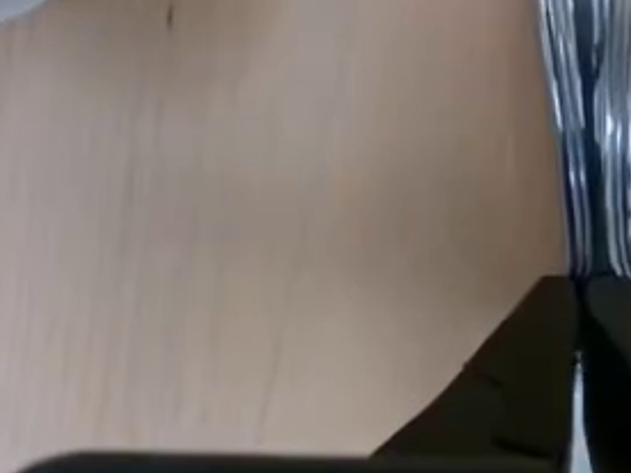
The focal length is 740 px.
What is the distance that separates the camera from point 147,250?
114mm

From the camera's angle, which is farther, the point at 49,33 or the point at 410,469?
the point at 49,33

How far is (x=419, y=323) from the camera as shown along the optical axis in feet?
0.357

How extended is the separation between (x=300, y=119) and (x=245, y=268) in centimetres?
2.3

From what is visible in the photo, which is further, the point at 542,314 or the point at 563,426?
the point at 542,314

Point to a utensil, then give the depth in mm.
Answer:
(584, 42), 93 mm

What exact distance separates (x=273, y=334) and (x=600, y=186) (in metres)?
0.052

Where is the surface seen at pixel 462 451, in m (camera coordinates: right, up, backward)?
(0.012, -0.017, -0.059)

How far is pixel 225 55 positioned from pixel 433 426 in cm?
6.3

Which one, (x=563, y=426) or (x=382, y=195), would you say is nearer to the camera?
(x=563, y=426)

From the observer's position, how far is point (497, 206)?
0.102 meters

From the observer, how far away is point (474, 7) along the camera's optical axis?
0.096 metres

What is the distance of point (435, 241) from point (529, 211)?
0.55 inches

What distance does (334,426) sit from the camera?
11.5 cm

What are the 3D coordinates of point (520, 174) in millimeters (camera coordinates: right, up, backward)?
(28, 8, -100)

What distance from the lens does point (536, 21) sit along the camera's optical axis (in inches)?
3.73

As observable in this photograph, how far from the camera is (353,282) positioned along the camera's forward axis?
109 millimetres

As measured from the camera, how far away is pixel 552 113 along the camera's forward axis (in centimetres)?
9.7
